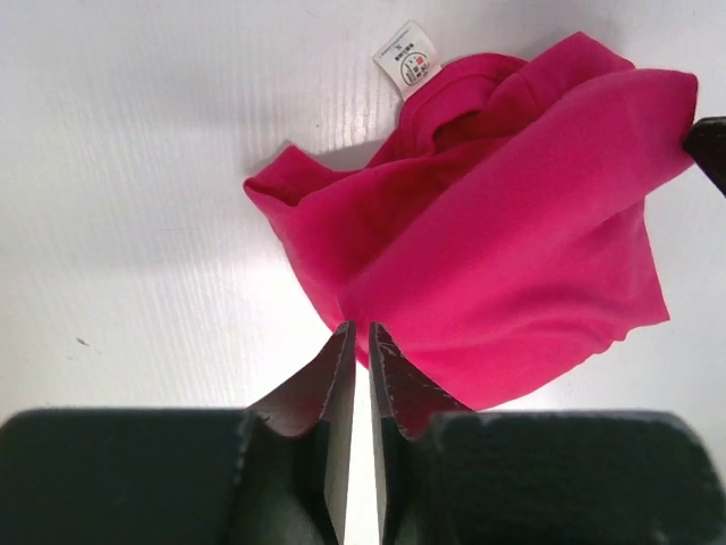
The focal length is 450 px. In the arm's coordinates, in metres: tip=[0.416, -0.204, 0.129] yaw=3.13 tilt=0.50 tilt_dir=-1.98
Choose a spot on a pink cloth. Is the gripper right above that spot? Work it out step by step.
Pink cloth: at (488, 237)
Where the gripper would land: (329, 249)
Offset right in the picture: about 0.055 m
Offset up in the picture: about 0.022 m
Picture right, in the arm's axes = (cos(yaw), sin(yaw)) = (cos(3.13), sin(3.13)) = (-1.000, 0.012)
Picture up, in the arm's axes = (-sin(yaw), cos(yaw)) = (-0.012, -1.000)
Move = offset right * picture right + offset up * picture up = 0.055 * (-1.000, 0.012) + 0.022 * (-0.012, -1.000) = (-0.055, -0.021) m
New position = tip + move = (0.416, -0.204) + (-0.055, -0.021) = (0.361, -0.225) m
Length of the move = sqrt((-0.055)^2 + (-0.021)^2) = 0.059 m
Lined up (within 0.02 m)? 0.059 >= 0.02, so no
